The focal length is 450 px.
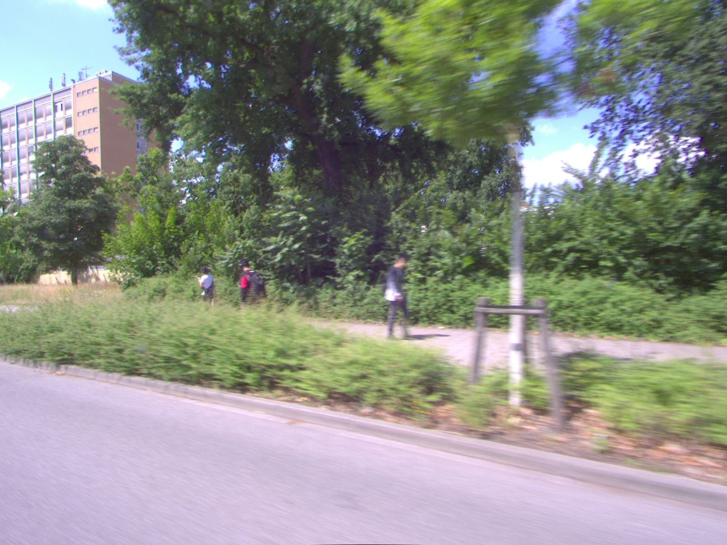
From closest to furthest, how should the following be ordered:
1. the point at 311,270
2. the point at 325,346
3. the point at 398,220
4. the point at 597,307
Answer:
1. the point at 325,346
2. the point at 597,307
3. the point at 398,220
4. the point at 311,270

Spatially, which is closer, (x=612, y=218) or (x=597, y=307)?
(x=597, y=307)

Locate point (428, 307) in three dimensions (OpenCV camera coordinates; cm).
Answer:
(161, 82, 1097)

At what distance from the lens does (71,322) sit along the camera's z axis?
24.7 ft

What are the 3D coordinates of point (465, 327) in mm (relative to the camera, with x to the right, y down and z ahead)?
(2408, 1254, 10493)

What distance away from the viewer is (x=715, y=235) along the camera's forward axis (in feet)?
29.6

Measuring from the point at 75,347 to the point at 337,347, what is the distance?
4545 millimetres

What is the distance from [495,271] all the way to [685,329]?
4200mm

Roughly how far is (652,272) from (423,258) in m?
5.21

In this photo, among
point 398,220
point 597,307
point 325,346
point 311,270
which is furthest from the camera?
point 311,270

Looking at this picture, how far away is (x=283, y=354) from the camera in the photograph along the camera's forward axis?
558 cm

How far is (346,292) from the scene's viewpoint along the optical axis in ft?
40.8

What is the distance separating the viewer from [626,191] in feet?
32.5

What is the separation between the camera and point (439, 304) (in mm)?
10912

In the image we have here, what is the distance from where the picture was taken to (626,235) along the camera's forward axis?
9384 mm

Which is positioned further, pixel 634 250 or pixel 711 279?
pixel 634 250

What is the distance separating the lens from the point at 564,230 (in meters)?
11.2

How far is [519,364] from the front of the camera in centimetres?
691

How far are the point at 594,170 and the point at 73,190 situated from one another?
114ft

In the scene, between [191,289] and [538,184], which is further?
[191,289]

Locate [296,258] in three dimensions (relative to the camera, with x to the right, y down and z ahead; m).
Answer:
(-1.97, -0.40, 13.22)

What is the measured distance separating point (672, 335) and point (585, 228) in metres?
3.80

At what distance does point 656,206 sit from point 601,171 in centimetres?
263
